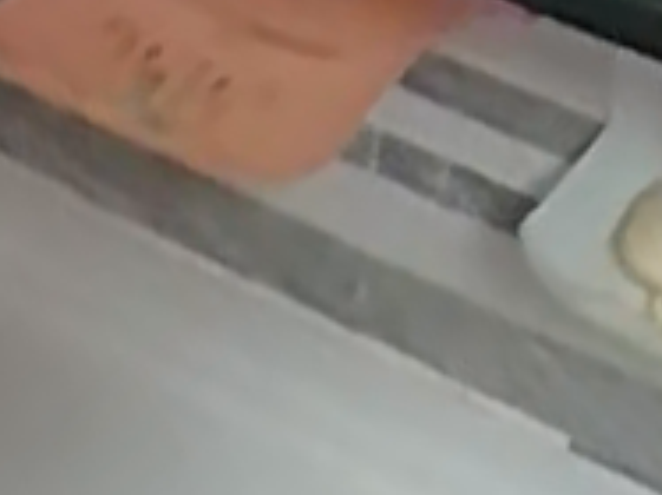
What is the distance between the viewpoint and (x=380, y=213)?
0.712 metres

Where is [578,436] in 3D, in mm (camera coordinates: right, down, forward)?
(86, 66, 745)

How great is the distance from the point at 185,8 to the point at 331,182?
0.251 feet

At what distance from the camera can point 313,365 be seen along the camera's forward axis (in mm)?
789

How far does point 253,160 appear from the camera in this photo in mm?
688

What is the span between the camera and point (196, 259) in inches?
32.31

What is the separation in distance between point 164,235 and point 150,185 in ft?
0.071

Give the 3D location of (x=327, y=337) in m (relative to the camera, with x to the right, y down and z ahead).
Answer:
(-0.001, 0.034, 0.793)

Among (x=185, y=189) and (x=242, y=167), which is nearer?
(x=242, y=167)

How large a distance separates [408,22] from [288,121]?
0.169 ft

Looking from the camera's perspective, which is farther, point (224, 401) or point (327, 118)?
point (224, 401)

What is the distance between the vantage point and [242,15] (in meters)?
0.705

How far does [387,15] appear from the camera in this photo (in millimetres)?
678

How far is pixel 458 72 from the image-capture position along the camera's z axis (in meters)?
0.681

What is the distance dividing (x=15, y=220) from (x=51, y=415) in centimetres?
8.5

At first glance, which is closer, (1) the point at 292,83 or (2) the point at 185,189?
(1) the point at 292,83

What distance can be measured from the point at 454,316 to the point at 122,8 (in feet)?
0.547

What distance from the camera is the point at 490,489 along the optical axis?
75.1 centimetres

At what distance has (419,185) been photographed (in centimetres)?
71.8

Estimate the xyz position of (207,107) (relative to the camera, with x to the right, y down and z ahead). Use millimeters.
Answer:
(-41, -46, 695)
